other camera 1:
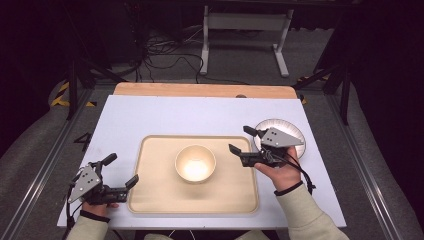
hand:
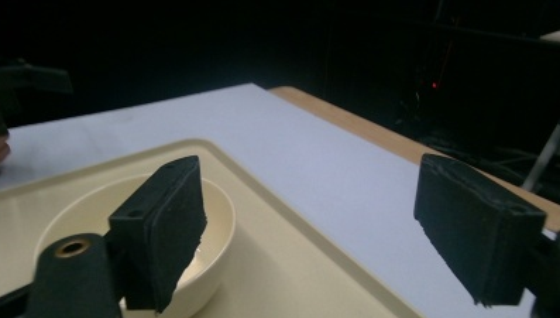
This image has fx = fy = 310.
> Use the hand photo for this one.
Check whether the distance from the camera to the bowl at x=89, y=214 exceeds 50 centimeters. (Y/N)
N
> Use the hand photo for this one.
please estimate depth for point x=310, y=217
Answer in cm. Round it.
31 centimeters
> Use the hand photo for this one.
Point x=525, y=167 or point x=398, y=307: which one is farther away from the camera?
point x=525, y=167
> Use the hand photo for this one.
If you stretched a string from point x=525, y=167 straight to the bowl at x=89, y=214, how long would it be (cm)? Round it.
198 centimeters
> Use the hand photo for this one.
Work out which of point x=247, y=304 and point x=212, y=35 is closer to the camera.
point x=247, y=304
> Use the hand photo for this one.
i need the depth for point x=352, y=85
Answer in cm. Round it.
156 centimeters
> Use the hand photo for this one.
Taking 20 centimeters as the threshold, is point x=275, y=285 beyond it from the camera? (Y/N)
Y
